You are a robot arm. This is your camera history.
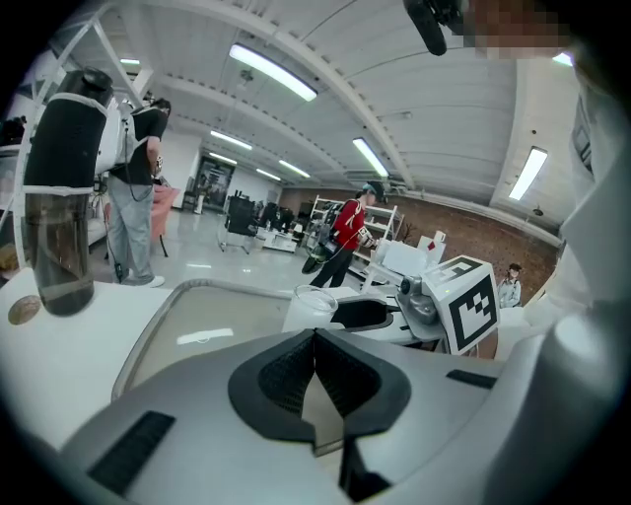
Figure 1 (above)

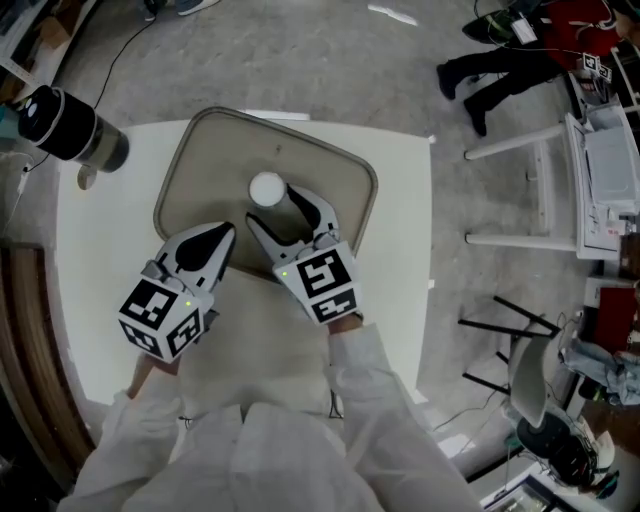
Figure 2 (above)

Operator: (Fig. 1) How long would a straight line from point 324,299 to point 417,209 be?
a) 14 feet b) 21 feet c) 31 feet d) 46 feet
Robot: a)
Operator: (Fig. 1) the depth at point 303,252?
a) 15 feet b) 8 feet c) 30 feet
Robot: a)
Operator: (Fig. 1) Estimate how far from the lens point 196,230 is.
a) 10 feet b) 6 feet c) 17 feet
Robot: a)
